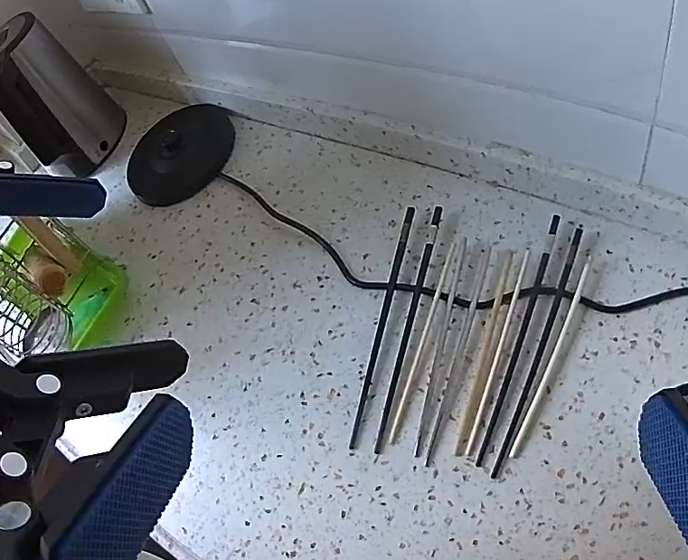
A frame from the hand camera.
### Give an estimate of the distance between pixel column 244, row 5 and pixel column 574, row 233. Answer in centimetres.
40.5 cm

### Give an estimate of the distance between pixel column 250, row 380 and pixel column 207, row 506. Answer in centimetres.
13.0 cm

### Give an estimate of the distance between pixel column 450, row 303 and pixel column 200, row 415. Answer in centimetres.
26.7 cm

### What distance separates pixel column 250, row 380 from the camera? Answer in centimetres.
53.1 cm

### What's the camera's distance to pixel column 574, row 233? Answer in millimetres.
488 mm

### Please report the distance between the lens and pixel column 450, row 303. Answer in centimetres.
49.8 cm

